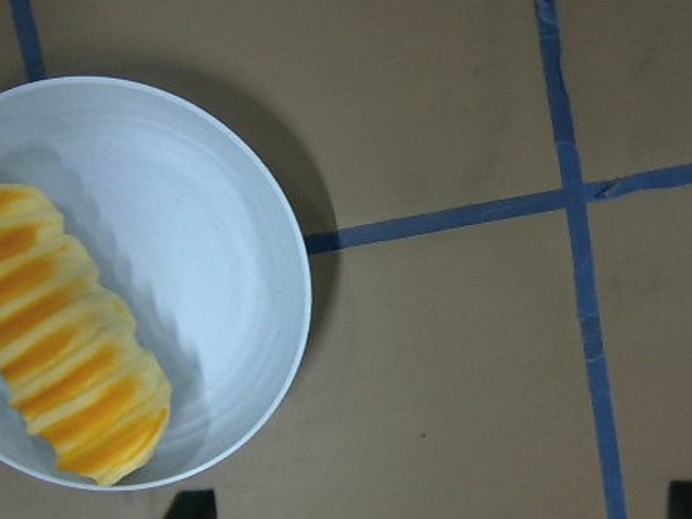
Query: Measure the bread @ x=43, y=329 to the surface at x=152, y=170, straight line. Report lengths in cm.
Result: 9 centimetres
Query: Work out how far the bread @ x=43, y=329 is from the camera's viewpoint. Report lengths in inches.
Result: 13 inches
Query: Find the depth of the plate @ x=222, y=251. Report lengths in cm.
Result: 38 centimetres
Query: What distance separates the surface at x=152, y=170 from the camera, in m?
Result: 0.37 metres
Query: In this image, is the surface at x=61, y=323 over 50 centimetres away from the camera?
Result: no
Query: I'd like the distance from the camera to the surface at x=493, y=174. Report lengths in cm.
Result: 36 centimetres
